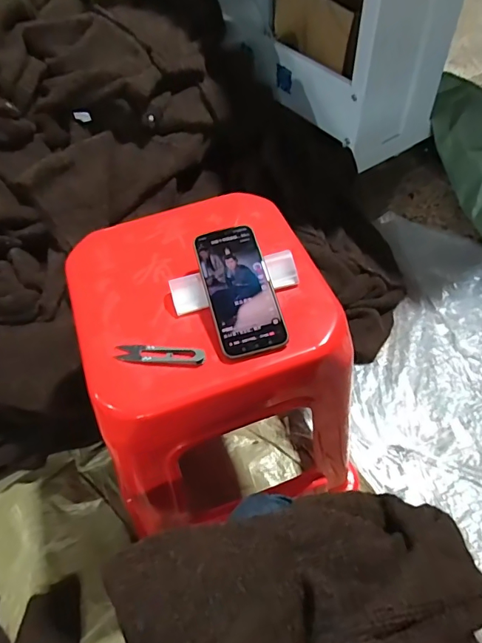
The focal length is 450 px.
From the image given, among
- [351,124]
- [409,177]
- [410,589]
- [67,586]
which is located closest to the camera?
[410,589]

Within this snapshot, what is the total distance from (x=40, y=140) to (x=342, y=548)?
0.927 m

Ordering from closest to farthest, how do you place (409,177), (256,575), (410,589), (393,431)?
(410,589), (256,575), (393,431), (409,177)

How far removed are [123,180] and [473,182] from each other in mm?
911

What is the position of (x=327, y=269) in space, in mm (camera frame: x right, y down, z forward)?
(198, -120, 1043)

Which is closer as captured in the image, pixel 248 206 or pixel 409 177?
pixel 248 206

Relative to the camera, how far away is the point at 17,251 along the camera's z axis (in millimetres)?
852

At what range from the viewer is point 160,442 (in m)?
0.520

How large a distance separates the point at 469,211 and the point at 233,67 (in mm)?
732

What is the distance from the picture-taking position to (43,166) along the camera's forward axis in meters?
0.895

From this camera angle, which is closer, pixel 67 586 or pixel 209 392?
pixel 209 392

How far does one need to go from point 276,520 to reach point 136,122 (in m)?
0.834

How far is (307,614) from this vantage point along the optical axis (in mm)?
409

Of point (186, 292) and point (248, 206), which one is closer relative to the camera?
point (186, 292)

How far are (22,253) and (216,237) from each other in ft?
1.624

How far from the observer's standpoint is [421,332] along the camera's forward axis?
110.7 centimetres

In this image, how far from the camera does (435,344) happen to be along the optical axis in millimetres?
1091

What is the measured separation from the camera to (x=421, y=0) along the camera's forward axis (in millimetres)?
1043

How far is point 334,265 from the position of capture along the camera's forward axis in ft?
3.475

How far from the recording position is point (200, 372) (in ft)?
1.621

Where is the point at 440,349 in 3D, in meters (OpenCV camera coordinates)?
(0.475, 0.068, 1.077)

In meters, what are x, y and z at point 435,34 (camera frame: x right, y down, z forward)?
(0.496, -0.734, 1.160)

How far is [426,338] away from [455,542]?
661 mm
